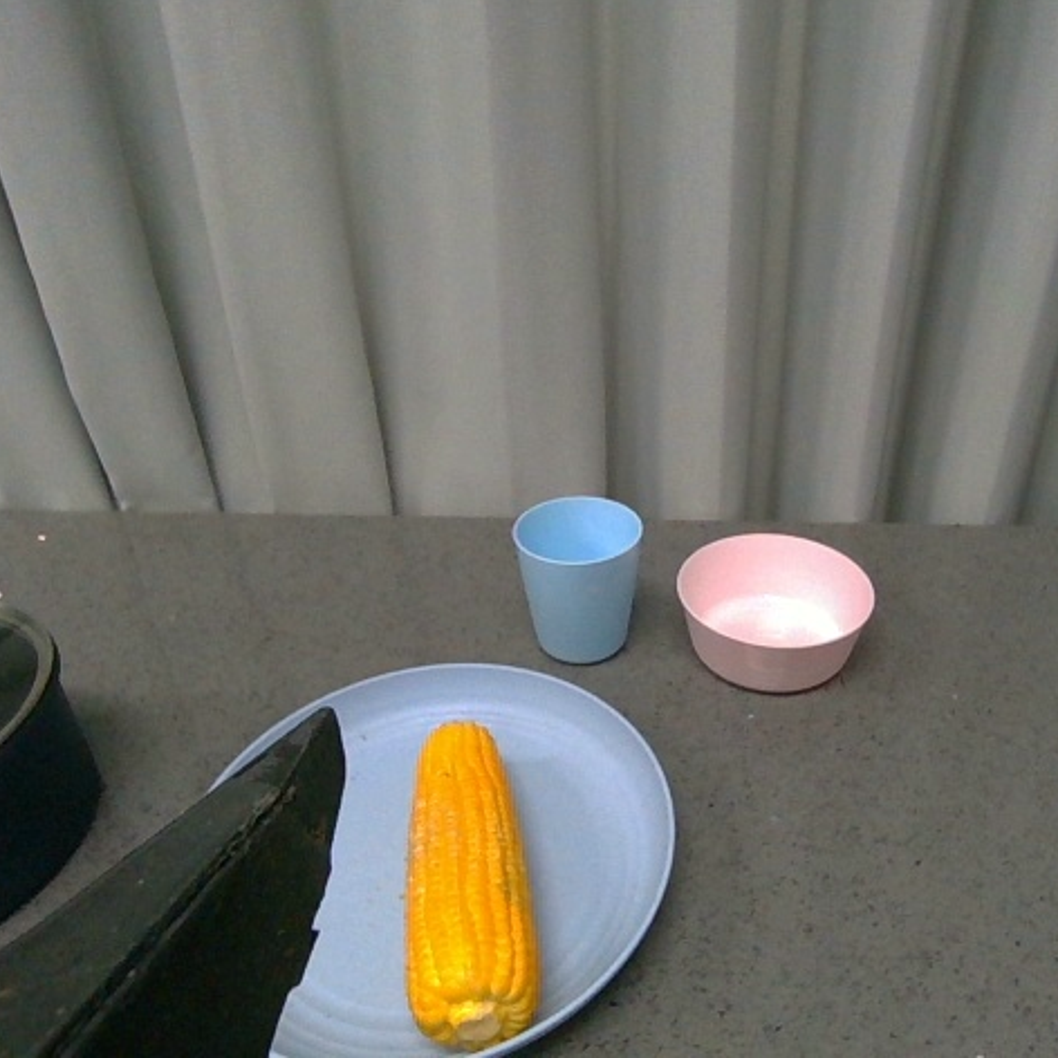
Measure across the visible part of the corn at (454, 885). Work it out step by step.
Actual size ≈ 5.0 cm
Edge pixels: (406, 885), (530, 885)
Size in the image = 530 - 406 = 124 px
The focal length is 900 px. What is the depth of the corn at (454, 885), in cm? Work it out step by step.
Depth = focal length × actual size / size in the image = 900 × 5.0 / 124 = 36.3 cm
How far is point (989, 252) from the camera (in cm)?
62.1
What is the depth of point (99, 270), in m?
0.612
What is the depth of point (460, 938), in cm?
33.6
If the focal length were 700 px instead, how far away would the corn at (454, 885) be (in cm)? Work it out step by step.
Depth = focal length × actual size / size in the image = 700 × 5.0 / 124 = 28.2 cm
